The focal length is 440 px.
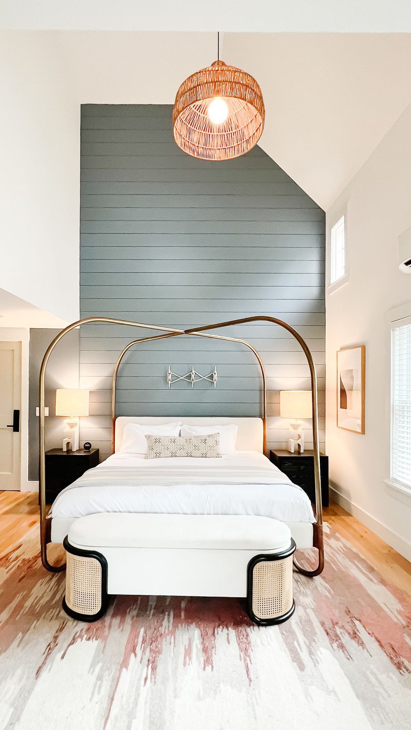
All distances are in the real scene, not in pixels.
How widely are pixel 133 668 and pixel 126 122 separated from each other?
5.50m

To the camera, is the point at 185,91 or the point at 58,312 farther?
the point at 58,312

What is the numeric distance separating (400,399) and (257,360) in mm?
2027

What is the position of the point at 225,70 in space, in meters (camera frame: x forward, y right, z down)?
(2.82, 0.12, -1.80)

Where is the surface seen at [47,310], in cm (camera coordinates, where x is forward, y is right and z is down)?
(429, -154, -53)

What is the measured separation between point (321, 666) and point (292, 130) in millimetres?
4658

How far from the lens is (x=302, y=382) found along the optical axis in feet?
17.3

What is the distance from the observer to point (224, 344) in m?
5.29

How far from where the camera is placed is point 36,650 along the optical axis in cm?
209

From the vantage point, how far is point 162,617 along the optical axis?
96.1 inches

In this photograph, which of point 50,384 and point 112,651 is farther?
point 50,384

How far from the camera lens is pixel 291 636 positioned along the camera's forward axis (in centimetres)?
226

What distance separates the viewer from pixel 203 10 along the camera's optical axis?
3.78 ft

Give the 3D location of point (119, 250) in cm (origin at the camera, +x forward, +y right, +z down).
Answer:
(533, -102, -136)

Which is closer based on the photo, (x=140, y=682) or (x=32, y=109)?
(x=140, y=682)

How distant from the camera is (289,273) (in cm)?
536

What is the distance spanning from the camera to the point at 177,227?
17.5 feet

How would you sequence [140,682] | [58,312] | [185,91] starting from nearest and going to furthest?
[140,682] → [185,91] → [58,312]

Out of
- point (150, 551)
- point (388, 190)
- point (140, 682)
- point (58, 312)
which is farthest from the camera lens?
point (58, 312)

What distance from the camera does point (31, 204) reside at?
3882 mm

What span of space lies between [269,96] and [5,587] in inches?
193

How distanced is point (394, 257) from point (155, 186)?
9.87 ft

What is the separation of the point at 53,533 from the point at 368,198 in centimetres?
381
